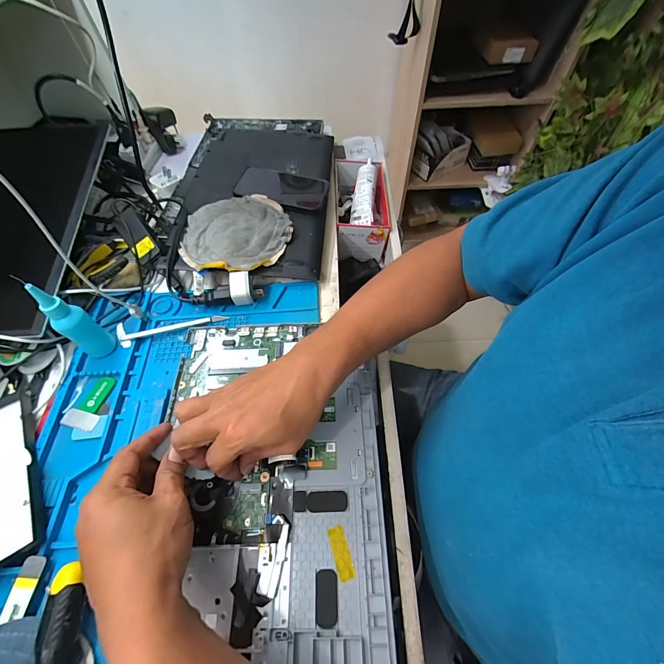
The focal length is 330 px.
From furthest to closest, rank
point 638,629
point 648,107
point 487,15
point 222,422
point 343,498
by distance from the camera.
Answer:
1. point 487,15
2. point 648,107
3. point 343,498
4. point 222,422
5. point 638,629

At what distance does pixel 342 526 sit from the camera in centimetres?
31.3

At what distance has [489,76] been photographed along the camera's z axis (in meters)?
0.907

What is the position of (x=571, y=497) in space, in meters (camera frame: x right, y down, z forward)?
(0.148, 0.102, 0.201)

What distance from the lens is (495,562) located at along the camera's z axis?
0.822ft

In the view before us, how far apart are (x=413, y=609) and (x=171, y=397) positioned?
0.329 meters

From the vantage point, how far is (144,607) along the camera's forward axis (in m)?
0.207

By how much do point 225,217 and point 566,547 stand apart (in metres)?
0.519

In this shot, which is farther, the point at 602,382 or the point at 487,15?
the point at 487,15

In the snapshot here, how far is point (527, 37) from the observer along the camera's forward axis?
0.851m

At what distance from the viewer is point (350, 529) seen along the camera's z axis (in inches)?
12.27

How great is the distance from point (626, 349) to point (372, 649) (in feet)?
0.977

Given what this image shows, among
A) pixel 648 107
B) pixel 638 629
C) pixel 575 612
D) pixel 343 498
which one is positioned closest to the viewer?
pixel 638 629

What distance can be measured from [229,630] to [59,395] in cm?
32.5

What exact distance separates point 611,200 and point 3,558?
58.2 cm

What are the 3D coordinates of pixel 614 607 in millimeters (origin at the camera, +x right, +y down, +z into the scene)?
(145, 141, 167)

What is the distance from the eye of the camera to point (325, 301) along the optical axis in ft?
1.523

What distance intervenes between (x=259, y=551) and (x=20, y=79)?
859 mm

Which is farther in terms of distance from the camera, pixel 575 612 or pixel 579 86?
pixel 579 86

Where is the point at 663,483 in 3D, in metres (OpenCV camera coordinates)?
(0.164, 0.075, 0.161)

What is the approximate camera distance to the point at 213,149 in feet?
2.023

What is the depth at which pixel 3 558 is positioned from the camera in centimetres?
29.8

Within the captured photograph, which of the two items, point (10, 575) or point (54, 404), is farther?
point (54, 404)
